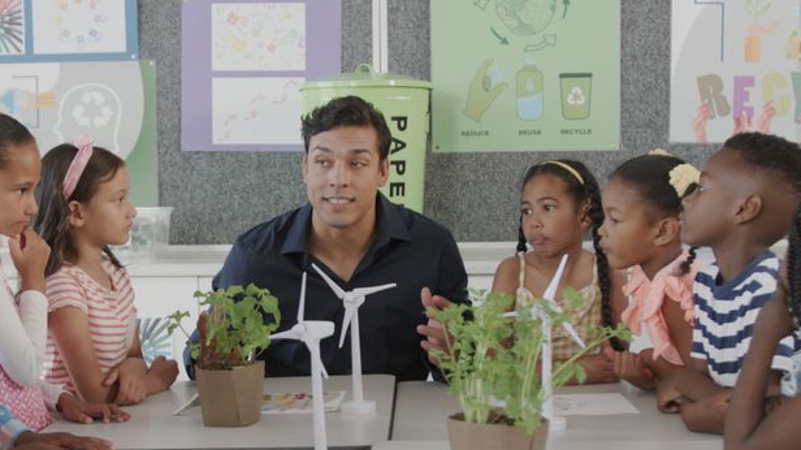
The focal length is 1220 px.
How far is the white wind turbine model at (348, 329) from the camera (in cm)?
180.8
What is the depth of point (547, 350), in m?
1.506
